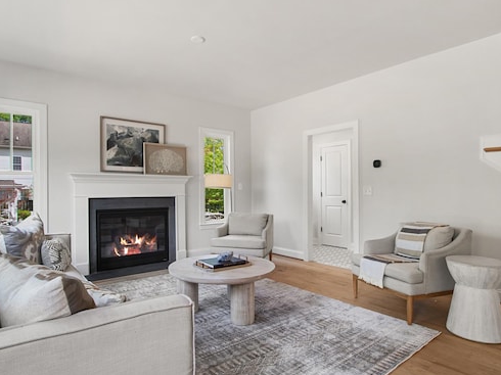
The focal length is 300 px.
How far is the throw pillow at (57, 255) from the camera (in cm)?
244.9
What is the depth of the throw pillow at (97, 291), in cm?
121.8
